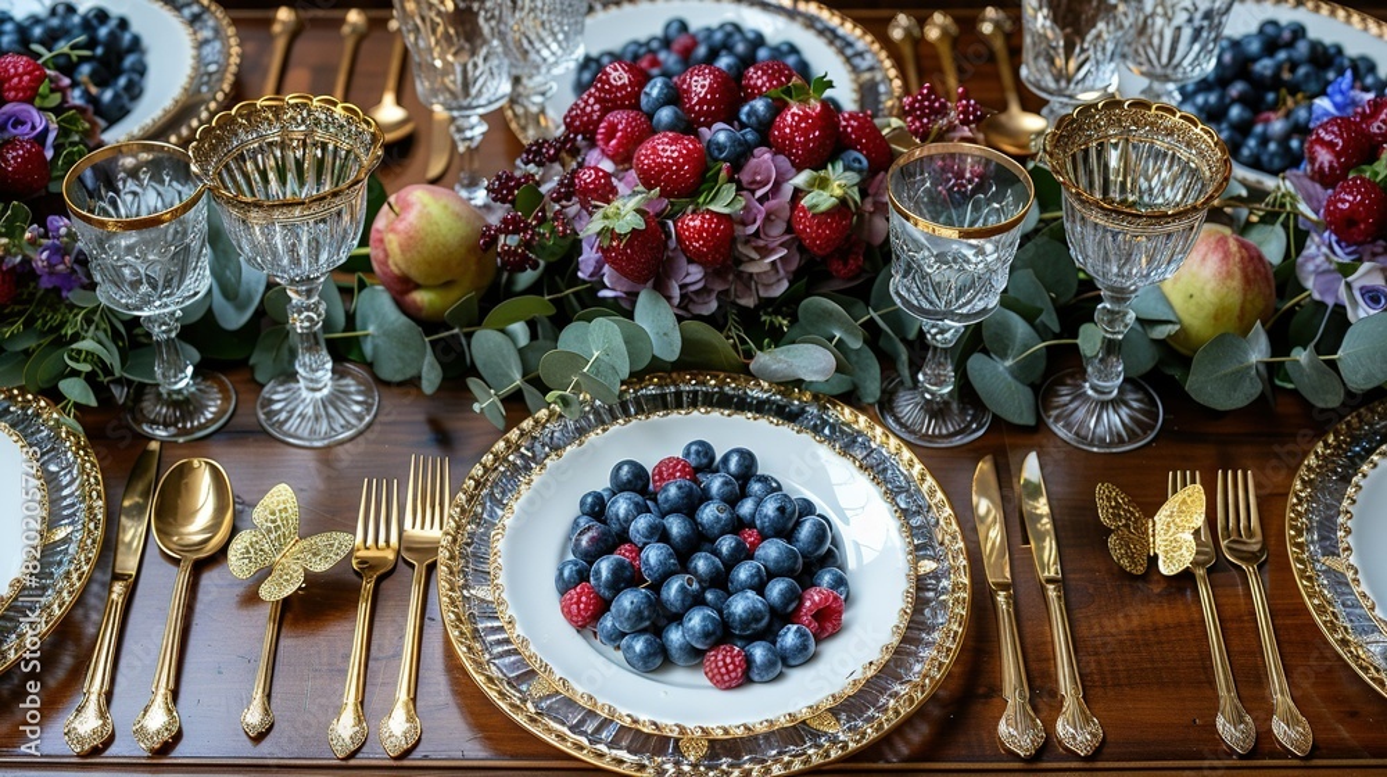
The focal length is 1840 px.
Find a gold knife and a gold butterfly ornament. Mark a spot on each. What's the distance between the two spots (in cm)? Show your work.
Gold knife: at (121, 582), depth: about 98.8 cm
Gold butterfly ornament: at (283, 545), depth: about 100.3 cm
Offset in the image plane: about 8.6 cm
Depth offset = 100.3 - 98.8 = 1.5 cm
Total distance = sqrt(offset in the image plane^2 + depth offset^2) = sqrt(8.6^2 + 1.5^2) = 8.7 cm
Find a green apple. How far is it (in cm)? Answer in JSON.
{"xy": [430, 250], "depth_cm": 110.3}
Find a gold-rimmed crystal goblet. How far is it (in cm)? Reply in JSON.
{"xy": [297, 239], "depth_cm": 101.8}
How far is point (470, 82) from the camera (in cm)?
122.6
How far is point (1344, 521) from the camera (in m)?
1.014
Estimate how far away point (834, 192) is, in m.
1.058
